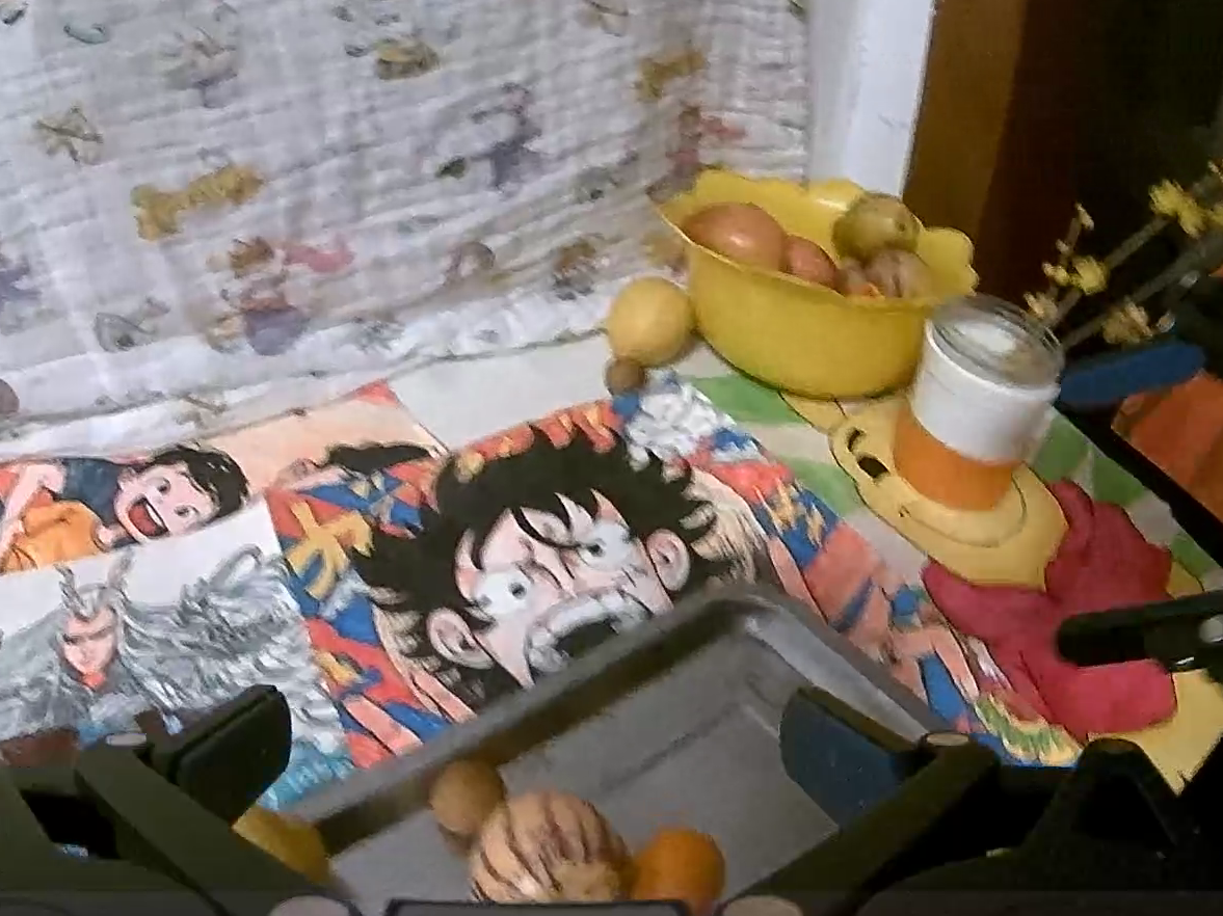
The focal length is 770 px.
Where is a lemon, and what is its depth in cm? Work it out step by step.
Pixel: (650, 320)
Endpoints: (650, 277), (650, 366)
Size in pixels = 366 - 277 = 89 px
Physical size: about 5.9 cm
Depth = focal length * physical size / size in pixels = 770 * 5.9 / 89 = 51.0 cm
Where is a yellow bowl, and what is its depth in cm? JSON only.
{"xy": [799, 324], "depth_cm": 42.3}
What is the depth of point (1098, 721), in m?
0.295
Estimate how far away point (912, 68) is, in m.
0.481
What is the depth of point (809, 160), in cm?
55.6
